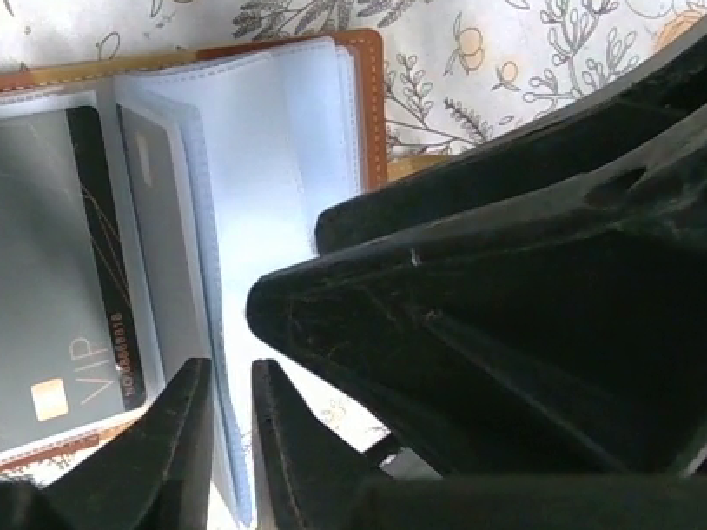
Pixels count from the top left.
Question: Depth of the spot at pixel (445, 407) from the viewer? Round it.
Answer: Approximately 6 inches

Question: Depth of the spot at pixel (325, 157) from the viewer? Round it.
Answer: Approximately 9 inches

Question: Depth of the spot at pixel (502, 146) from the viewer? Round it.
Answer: Approximately 6 inches

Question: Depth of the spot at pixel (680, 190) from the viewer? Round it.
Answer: Approximately 4 inches

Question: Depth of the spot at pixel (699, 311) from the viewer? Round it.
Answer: Approximately 4 inches

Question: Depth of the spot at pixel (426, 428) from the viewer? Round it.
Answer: Approximately 6 inches

